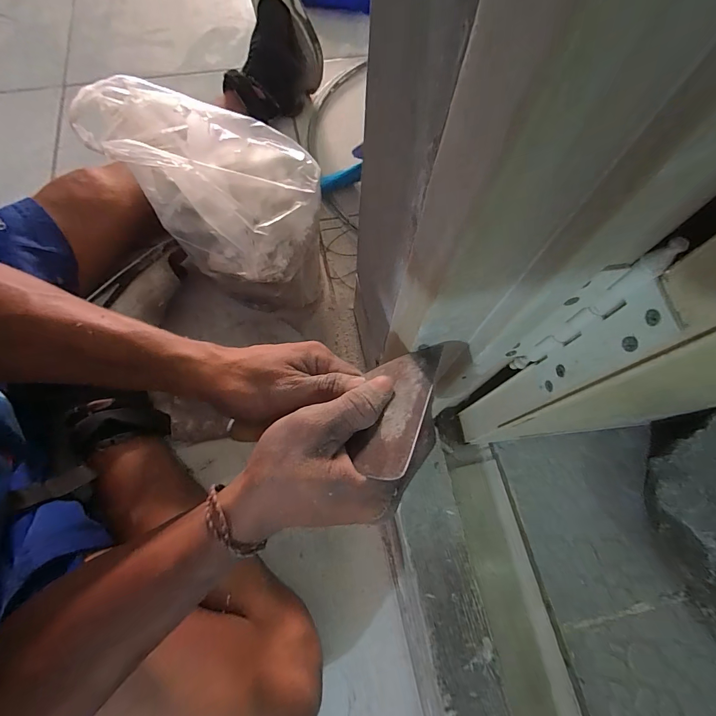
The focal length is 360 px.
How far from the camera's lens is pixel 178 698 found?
10.00 inches

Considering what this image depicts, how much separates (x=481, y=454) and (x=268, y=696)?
314 millimetres

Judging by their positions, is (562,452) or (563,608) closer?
(563,608)

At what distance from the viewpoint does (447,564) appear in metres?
0.363

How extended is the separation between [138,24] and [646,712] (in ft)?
4.487

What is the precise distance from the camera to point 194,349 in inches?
9.59

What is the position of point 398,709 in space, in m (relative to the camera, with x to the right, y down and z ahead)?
(0.039, 0.342, 0.355)

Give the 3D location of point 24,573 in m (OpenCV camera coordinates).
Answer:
(-0.258, 0.167, 0.283)

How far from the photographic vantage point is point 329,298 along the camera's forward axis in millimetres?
530

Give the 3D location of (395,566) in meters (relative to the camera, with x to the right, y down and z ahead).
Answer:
(0.041, 0.229, 0.400)

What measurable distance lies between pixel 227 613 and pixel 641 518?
47.2 centimetres

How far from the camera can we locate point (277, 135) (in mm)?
467

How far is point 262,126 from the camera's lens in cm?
46.8

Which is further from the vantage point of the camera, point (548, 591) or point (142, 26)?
point (142, 26)

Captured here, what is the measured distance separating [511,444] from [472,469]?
64 mm

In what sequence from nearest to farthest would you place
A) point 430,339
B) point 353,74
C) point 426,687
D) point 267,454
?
point 267,454, point 430,339, point 426,687, point 353,74

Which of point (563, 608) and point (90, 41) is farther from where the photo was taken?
point (90, 41)

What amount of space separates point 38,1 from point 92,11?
12.2 cm

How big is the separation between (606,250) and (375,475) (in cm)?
13.2

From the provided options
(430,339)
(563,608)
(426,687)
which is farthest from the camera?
(563,608)

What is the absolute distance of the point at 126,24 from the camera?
0.753m

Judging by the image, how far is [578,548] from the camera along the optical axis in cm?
43.3

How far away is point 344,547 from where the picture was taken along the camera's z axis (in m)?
0.403
